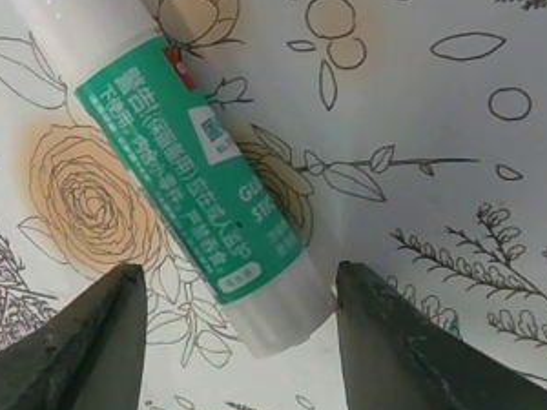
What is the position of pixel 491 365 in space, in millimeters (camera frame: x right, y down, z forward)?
(25, 19, 94)

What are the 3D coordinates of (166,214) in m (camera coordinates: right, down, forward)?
(-0.020, 0.002, 0.145)

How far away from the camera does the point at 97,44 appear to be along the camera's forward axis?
14.0 centimetres

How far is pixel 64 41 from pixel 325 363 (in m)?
0.083

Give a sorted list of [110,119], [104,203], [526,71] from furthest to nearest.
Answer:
[104,203] > [110,119] > [526,71]

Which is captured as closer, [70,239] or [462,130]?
[462,130]

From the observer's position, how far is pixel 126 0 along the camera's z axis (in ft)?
0.465

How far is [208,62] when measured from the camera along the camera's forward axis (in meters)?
0.145

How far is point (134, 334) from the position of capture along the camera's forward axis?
131 mm

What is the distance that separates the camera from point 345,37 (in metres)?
0.131

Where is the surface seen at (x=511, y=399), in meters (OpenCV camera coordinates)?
(0.024, 0.020, 0.081)

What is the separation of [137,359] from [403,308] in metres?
0.050

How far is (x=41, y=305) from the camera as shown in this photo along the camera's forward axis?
20.2 centimetres

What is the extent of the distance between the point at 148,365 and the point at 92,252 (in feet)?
0.103

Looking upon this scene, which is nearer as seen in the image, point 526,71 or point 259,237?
point 526,71

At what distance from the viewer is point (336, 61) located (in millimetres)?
134

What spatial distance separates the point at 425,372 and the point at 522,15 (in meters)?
0.058

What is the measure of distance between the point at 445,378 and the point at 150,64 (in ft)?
0.261

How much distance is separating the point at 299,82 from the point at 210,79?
0.061 feet

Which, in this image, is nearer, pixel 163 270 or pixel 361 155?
pixel 361 155

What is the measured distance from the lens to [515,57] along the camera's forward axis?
120 millimetres

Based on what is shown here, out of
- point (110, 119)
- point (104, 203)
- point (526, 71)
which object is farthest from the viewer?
point (104, 203)

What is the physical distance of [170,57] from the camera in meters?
0.143
